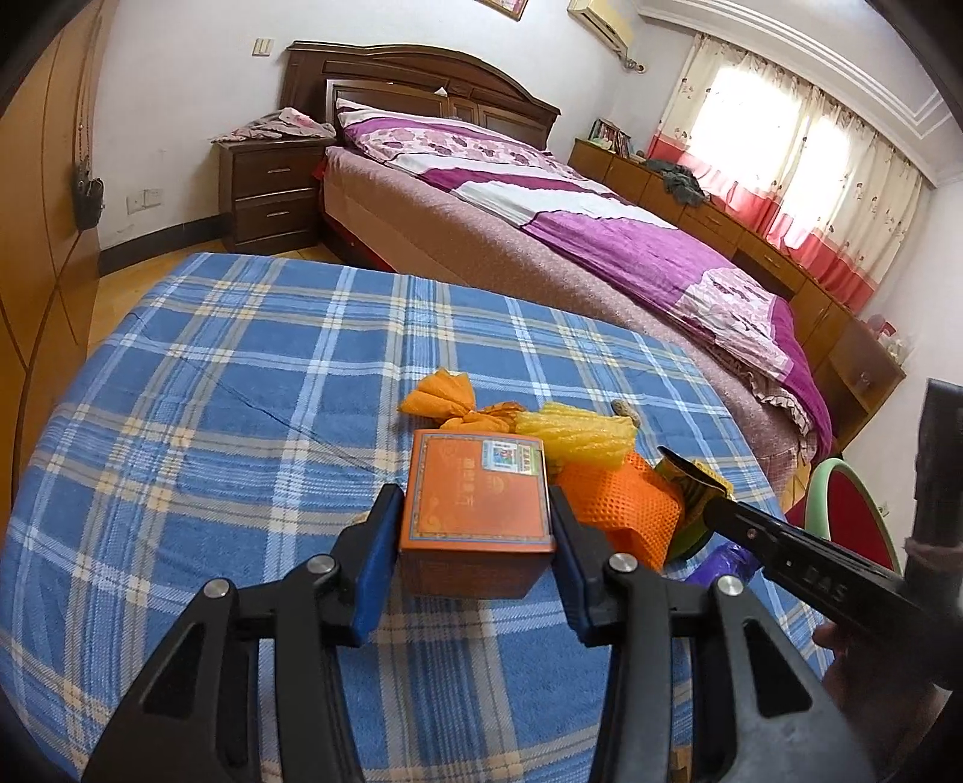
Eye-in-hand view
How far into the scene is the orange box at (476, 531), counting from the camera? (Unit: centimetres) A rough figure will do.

10 cm

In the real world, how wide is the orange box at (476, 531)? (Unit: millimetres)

41 mm

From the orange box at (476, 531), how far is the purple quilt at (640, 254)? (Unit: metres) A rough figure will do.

0.87 m

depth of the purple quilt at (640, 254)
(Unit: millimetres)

773 mm

